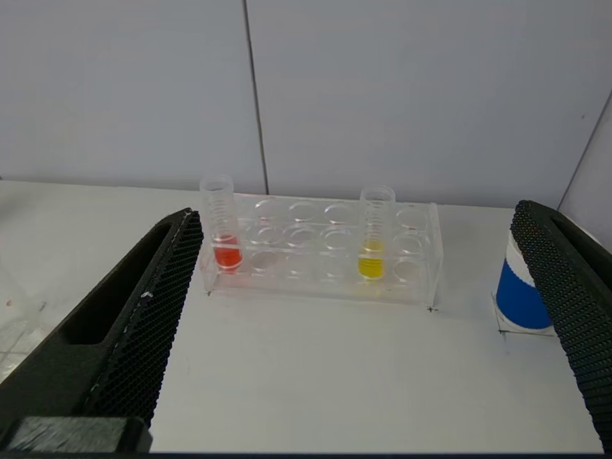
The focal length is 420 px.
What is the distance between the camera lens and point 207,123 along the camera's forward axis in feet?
1.731

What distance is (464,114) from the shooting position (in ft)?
1.564

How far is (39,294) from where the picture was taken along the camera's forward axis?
0.448 meters

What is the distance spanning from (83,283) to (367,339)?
310mm

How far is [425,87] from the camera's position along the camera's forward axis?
462 mm

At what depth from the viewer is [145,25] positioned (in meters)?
0.456

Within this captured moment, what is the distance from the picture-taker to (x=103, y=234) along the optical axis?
0.517 metres

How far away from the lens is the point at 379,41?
1.434ft

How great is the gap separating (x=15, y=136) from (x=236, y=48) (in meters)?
0.339

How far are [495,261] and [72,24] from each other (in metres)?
0.534

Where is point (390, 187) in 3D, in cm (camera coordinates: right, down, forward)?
(11.4, -5.7, 55.4)

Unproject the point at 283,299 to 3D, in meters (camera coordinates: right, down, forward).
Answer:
(-0.023, 0.072, 0.427)

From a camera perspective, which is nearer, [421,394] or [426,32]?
[421,394]

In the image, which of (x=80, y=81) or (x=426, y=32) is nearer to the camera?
(x=426, y=32)

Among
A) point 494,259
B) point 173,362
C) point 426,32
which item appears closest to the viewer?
point 173,362

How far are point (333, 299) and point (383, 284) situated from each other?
0.180 feet

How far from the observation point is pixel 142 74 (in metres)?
0.493

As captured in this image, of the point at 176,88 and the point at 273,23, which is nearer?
the point at 273,23

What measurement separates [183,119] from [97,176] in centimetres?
17.2

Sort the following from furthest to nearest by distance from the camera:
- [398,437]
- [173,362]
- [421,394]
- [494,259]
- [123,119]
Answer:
[123,119], [494,259], [173,362], [421,394], [398,437]

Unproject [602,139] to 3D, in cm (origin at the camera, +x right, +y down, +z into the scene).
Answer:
(33.7, -10.3, 45.5)

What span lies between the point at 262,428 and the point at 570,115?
1.519 feet

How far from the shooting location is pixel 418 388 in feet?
1.139
